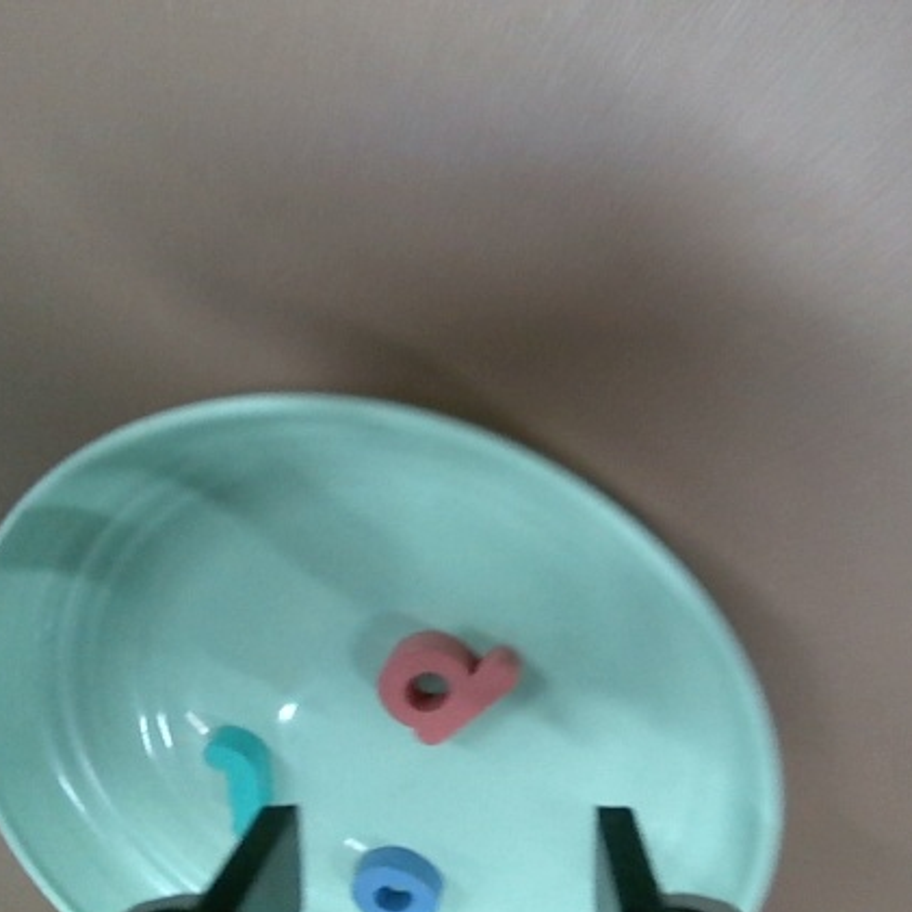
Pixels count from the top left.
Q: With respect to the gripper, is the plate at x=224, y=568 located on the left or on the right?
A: Looks like left.
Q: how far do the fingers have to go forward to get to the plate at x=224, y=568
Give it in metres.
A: I'd say 0.04 m.
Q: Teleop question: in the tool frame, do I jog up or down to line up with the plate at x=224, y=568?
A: It's up in the gripper's frame.
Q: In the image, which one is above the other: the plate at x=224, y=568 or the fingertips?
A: In the image, the plate at x=224, y=568 is above the fingertips.
